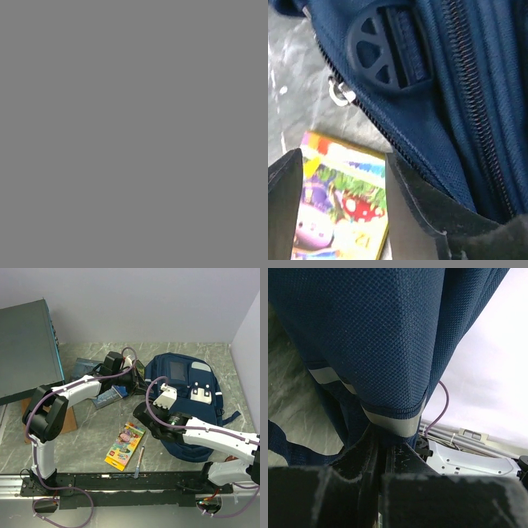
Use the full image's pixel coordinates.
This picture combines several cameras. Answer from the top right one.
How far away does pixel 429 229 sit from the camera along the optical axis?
72mm

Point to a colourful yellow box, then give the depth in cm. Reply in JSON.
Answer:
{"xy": [339, 238], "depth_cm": 27.4}

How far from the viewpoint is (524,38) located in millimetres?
137

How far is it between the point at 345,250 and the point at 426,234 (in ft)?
0.736

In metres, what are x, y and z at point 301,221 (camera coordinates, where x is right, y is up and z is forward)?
(-0.080, -0.075, 0.281)

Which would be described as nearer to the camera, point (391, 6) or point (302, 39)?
point (391, 6)

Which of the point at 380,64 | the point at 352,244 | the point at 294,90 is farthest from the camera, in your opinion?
the point at 294,90

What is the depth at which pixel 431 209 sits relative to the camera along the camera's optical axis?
0.286ft

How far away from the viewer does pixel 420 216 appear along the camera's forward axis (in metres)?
0.082

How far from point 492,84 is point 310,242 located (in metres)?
0.212

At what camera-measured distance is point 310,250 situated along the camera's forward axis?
27.9cm

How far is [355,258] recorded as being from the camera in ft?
0.893

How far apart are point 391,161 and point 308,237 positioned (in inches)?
7.12

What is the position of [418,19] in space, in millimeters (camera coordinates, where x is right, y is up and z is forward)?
(7, 42, 133)

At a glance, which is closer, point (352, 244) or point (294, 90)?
point (352, 244)

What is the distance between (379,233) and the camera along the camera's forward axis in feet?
0.879

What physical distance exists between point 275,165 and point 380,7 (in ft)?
0.227

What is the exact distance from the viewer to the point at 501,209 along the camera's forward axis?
0.141 m
